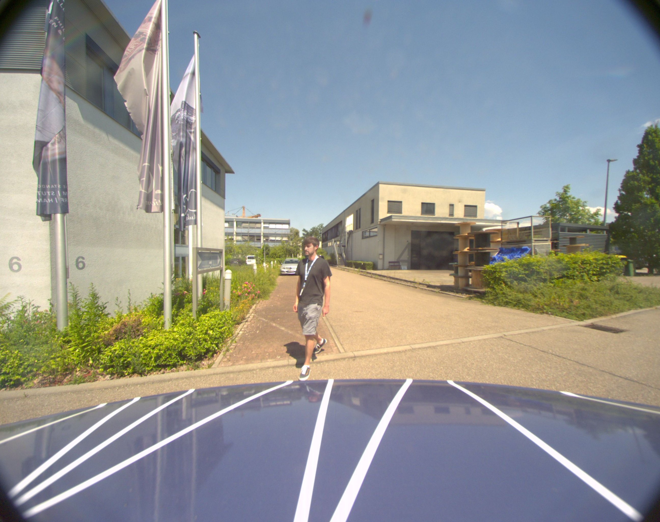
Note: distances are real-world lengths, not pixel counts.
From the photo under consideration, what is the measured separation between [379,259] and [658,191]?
18191mm

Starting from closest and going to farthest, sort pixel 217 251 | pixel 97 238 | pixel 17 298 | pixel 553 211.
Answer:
pixel 17 298 → pixel 97 238 → pixel 217 251 → pixel 553 211

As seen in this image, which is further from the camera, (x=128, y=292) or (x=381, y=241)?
(x=381, y=241)

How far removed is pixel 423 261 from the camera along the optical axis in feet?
83.4

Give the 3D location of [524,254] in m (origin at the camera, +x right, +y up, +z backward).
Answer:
(7.19, 0.33, -8.60)

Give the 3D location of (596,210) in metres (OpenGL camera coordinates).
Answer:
(23.22, 4.63, -20.30)

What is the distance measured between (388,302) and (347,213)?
3098cm

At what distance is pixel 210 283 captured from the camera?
8087mm

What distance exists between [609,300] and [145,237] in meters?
16.0

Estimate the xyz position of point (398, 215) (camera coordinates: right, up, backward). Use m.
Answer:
(7.09, 5.02, -24.28)

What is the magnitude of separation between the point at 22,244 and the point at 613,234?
28.7 m

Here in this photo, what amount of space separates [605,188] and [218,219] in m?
29.0

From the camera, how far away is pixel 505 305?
6784 mm

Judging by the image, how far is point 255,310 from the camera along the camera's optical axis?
23.3 ft

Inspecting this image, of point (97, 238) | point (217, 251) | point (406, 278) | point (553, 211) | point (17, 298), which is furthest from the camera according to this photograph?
point (553, 211)

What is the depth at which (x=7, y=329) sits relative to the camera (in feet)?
11.5

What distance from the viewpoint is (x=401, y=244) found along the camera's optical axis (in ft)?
80.4

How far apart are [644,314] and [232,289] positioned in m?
11.4

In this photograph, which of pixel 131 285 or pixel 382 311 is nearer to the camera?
pixel 382 311

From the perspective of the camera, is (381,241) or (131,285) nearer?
(131,285)

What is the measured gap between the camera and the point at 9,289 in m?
5.87

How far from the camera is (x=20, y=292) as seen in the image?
5.90 metres

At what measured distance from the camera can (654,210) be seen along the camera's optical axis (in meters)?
13.7
